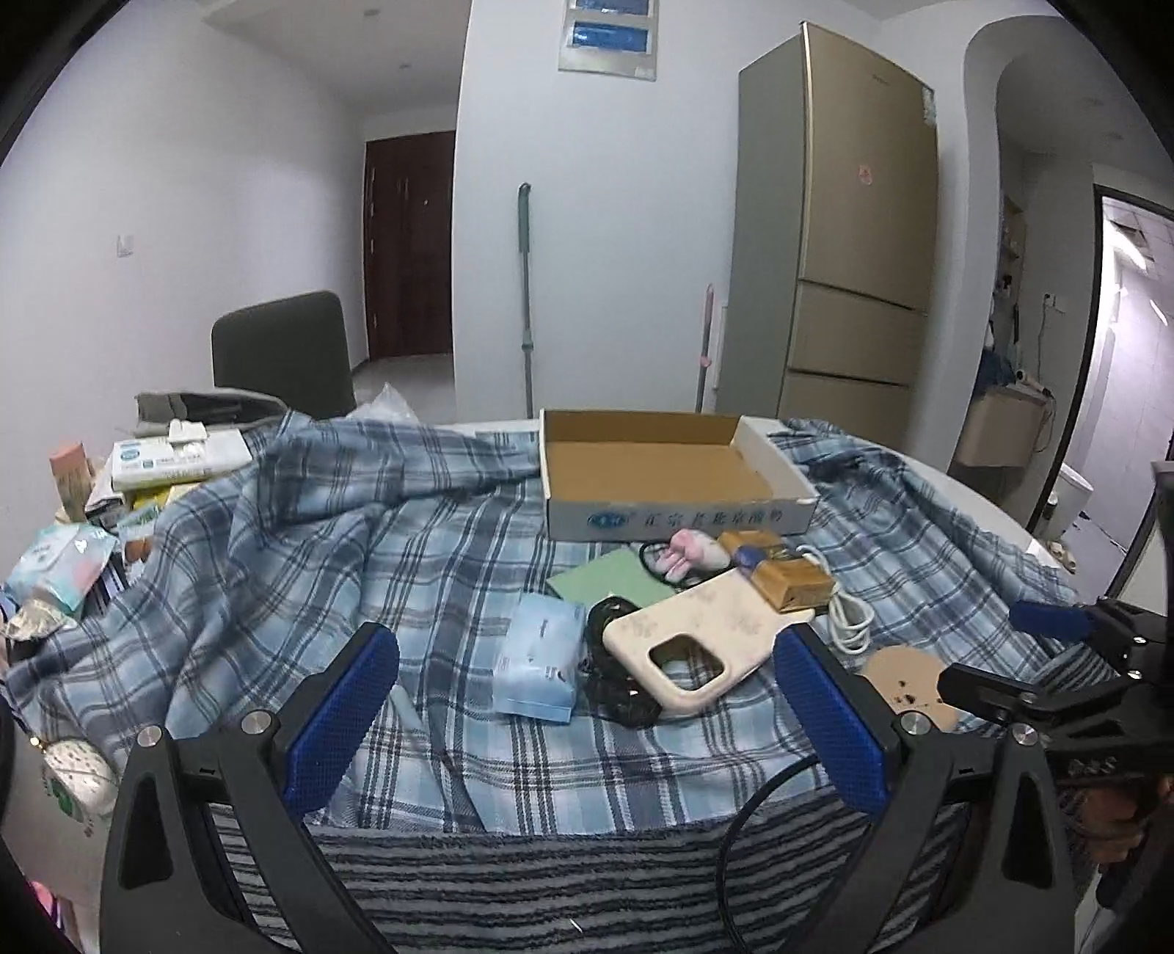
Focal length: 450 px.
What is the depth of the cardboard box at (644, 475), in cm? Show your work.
Physical size ≈ 25.5 cm
Opposite edges: (542, 475), (803, 475)
Apparent size = 803 - 542 = 261 px
Distance = focal length × physical size / apparent size = 450 × 25.5 / 261 = 44.0 cm
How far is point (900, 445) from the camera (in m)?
1.260
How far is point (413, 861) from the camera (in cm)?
11.5
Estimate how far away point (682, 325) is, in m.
1.483
